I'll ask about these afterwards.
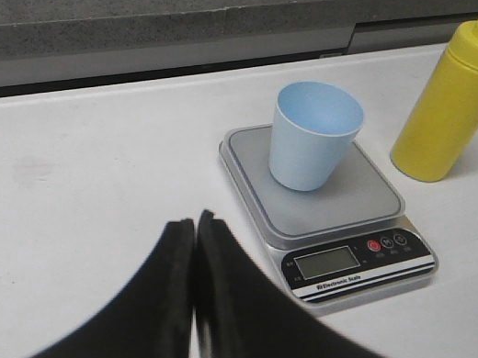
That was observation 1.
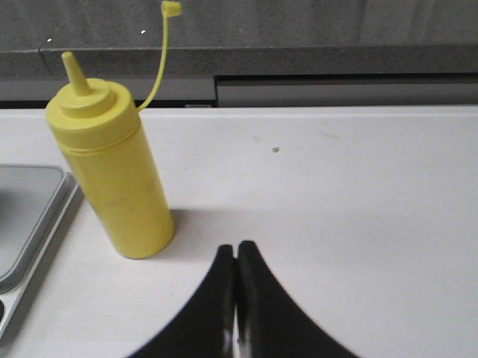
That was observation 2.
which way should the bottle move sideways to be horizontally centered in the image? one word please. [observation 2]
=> right
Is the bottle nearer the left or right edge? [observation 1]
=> right
